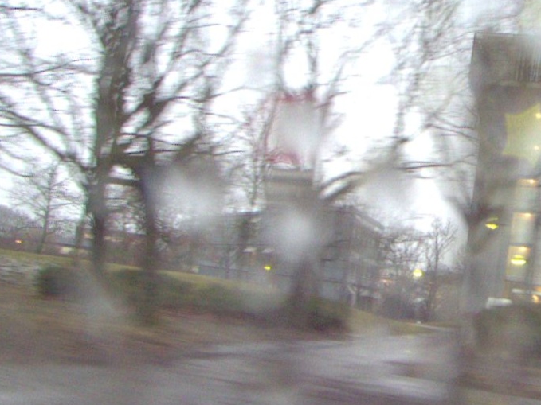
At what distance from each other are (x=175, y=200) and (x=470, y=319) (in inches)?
97.8

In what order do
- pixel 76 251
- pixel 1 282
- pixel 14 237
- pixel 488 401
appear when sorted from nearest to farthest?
1. pixel 488 401
2. pixel 1 282
3. pixel 76 251
4. pixel 14 237

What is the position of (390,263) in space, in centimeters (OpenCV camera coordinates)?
(97, 46, 631)

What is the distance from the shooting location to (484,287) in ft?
19.3

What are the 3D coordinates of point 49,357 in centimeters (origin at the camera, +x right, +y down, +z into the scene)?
(-317, 218, 1185)

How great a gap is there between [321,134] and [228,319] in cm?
160

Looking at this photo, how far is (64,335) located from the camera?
14.5 metres

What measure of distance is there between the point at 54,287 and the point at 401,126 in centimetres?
2127

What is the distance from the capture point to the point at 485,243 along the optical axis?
5.90 metres

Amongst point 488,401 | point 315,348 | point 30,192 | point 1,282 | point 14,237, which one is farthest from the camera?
point 14,237

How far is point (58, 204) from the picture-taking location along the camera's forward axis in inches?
1254

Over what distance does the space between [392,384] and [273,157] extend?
653 centimetres

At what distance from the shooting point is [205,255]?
643cm

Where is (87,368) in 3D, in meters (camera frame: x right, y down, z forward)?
(-2.51, 2.24, 11.26)

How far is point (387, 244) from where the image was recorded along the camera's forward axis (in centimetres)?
627

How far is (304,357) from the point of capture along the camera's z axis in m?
6.26

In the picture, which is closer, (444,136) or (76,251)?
(444,136)

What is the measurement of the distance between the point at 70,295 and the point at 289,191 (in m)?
20.7

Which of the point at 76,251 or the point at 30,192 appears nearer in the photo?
the point at 30,192

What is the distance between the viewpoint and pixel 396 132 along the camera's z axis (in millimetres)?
6278

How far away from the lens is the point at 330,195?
21.0ft

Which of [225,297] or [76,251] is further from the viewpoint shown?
[76,251]

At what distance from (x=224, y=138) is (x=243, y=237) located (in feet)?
2.50
